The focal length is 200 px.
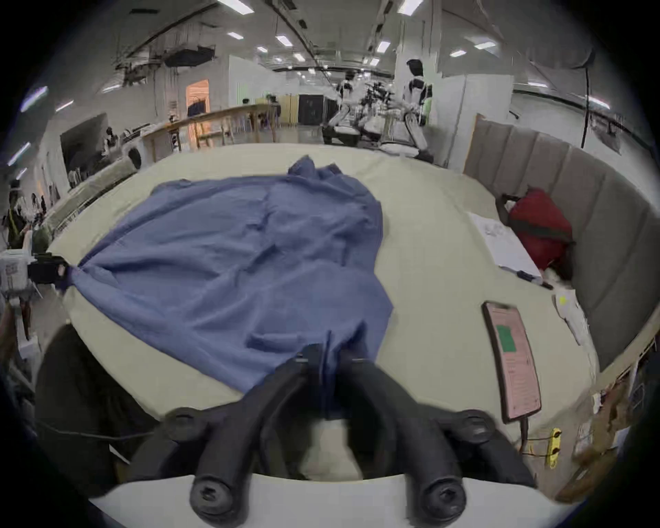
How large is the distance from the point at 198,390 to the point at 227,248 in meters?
0.192

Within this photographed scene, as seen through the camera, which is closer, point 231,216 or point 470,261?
point 470,261

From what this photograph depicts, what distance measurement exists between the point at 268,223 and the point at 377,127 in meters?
5.109

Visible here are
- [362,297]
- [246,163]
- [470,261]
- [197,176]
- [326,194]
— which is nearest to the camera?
[362,297]

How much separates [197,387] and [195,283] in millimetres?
136

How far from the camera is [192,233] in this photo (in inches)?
11.04

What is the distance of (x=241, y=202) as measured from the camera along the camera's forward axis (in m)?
0.352

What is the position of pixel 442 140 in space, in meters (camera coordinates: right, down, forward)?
(1.963, -2.167, 2.607)

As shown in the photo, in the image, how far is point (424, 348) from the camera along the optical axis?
17.1 centimetres

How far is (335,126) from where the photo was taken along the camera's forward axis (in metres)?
3.103

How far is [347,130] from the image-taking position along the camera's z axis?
3105mm

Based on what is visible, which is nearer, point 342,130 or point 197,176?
point 197,176

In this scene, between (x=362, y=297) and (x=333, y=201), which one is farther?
(x=333, y=201)

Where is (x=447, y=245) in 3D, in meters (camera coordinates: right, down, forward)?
(0.208, -0.034, 0.304)

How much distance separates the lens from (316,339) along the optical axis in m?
0.140

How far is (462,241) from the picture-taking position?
12.45 inches

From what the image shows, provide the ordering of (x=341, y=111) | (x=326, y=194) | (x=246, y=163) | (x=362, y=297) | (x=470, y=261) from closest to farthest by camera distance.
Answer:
(x=362, y=297), (x=470, y=261), (x=326, y=194), (x=246, y=163), (x=341, y=111)

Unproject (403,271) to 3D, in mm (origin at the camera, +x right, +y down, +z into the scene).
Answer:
(99, 9, 250)

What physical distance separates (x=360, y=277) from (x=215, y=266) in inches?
7.58

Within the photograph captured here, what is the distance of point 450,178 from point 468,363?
80.0 centimetres

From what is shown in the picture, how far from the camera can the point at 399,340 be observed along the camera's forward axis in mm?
179

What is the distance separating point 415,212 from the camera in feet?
1.249

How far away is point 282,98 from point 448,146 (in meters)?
6.377
